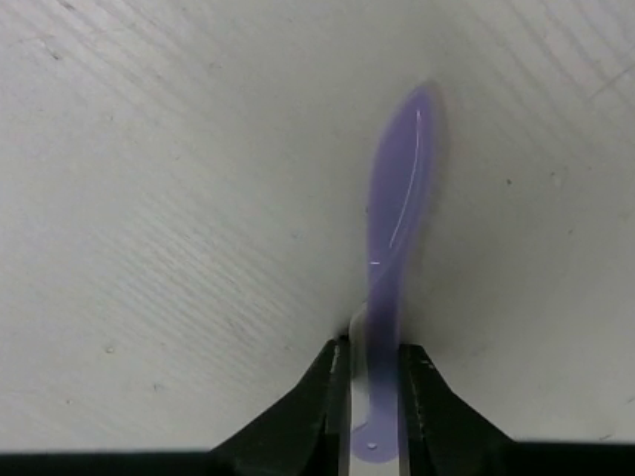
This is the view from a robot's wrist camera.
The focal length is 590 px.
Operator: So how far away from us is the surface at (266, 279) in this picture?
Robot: around 13.8 cm
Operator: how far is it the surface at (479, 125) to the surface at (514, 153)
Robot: around 0.9 cm
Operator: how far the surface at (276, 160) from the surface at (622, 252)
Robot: around 7.9 cm
